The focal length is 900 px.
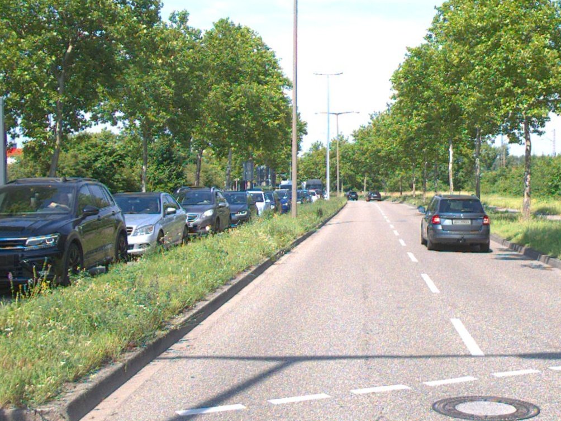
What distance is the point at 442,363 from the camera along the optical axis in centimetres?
769

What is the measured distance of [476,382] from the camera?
271 inches

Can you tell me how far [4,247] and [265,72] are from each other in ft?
219

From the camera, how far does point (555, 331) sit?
9500mm

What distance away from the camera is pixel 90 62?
35081 millimetres

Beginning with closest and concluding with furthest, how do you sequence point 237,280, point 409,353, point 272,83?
point 409,353, point 237,280, point 272,83

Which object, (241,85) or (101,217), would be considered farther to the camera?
(241,85)

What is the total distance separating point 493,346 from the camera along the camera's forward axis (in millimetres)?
8550

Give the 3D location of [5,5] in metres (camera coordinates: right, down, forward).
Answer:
(-9.55, -6.80, 32.42)

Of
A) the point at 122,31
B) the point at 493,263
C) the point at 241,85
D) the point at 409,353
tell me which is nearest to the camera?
the point at 409,353

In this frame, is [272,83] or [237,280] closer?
[237,280]

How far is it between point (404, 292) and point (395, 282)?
127 cm

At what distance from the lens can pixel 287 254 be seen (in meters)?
20.2

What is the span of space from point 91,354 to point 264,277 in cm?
834

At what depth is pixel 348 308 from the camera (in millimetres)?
11266

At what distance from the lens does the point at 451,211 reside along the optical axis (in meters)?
22.6

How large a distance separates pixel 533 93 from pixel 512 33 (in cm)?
635

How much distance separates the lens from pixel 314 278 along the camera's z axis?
15.1m

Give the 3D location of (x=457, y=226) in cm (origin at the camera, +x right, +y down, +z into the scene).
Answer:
(448, 39, 2258)

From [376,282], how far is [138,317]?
683 cm

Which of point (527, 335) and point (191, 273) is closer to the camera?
point (527, 335)

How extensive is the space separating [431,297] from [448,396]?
5.98 metres

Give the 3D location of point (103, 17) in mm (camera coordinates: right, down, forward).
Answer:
(-6328, -6597, 33024)
